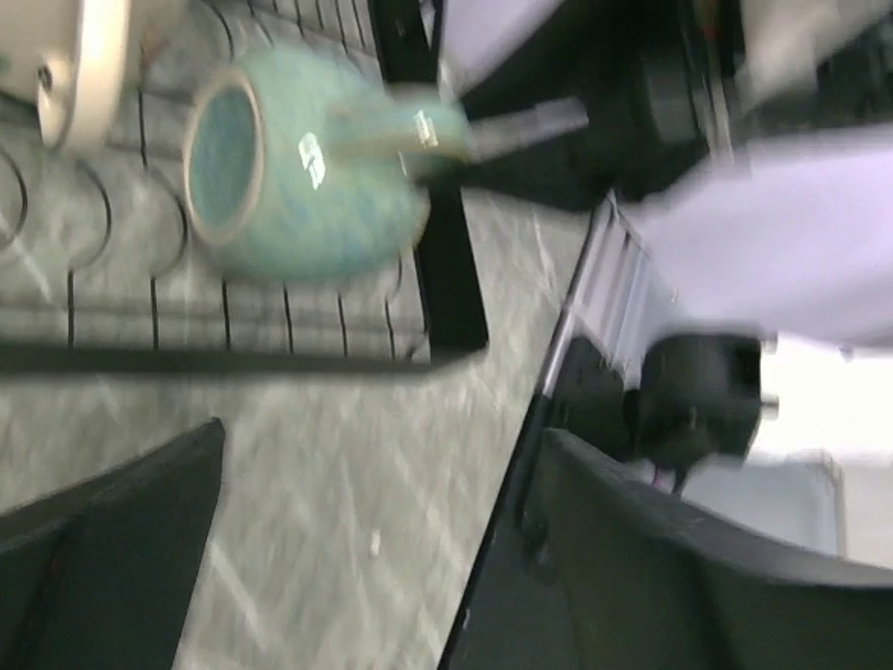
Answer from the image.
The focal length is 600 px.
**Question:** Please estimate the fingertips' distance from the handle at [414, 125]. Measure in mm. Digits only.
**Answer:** 135

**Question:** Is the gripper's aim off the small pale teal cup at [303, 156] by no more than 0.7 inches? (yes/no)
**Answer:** No.

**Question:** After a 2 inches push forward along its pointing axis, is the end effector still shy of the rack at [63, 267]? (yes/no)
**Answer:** Yes.

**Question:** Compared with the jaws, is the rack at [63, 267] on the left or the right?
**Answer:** left

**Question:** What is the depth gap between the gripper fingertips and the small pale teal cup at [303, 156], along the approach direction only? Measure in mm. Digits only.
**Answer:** 128

